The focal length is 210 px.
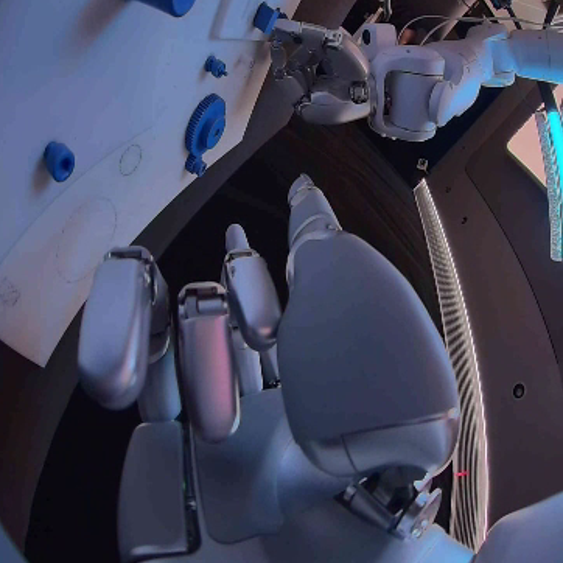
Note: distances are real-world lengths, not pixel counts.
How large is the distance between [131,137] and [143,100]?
0.02 metres

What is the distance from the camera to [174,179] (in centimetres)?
21.5

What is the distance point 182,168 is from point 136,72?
5.33 inches

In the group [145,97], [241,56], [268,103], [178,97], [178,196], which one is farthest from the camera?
[268,103]

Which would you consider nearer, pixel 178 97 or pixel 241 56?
pixel 178 97

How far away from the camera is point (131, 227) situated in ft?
0.59

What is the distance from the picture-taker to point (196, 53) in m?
0.12

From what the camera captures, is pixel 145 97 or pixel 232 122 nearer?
pixel 145 97

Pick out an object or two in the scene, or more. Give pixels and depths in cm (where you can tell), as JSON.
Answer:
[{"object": "board", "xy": [39, 64]}, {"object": "gear", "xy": [206, 125], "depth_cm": 19.1}]

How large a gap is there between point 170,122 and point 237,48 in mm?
97

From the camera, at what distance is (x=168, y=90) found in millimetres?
125

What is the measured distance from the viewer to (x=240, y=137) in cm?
34.0

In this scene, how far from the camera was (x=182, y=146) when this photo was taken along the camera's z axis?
0.19m

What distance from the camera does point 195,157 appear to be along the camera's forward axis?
215mm

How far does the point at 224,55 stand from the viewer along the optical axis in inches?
6.05

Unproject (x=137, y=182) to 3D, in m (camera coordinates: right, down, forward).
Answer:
(-0.130, -0.068, 0.155)

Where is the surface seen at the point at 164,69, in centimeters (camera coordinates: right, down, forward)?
(-8.7, -11.9, 10.6)

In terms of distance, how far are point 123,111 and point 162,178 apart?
95mm
